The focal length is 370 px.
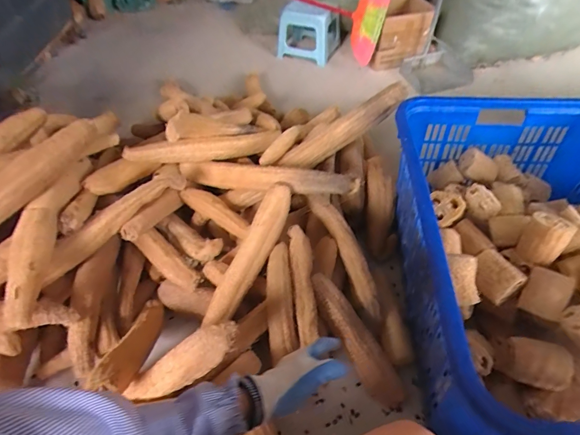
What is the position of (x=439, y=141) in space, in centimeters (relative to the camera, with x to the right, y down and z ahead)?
(43.3, -22.0, 105.8)

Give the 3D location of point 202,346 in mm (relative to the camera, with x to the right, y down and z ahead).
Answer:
(-165, 241, 685)

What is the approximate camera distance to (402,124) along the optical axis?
99.5 centimetres

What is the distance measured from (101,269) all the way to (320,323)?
580 millimetres

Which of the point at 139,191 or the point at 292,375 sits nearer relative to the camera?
the point at 292,375

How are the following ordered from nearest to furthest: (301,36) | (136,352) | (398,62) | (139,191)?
(136,352) → (139,191) → (398,62) → (301,36)

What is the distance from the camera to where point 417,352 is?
846 millimetres

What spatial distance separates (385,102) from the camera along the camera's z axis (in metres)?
0.975

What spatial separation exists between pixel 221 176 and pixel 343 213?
372mm

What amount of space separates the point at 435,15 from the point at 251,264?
5.224 ft

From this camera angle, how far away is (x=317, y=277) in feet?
2.874

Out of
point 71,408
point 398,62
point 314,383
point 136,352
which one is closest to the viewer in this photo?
point 71,408

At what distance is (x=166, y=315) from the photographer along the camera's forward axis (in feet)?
3.248

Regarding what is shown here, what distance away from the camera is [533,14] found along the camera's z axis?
5.351 ft

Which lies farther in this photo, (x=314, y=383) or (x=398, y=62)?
(x=398, y=62)

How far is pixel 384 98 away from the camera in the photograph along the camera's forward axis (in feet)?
3.185

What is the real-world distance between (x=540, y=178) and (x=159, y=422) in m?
1.180

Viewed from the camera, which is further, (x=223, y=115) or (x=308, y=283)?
(x=223, y=115)

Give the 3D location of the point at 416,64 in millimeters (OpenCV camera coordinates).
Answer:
(646, -784, 1873)

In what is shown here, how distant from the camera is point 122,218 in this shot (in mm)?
882

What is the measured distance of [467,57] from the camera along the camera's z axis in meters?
1.850

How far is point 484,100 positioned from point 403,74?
1.027 metres

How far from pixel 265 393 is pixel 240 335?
1.247 feet
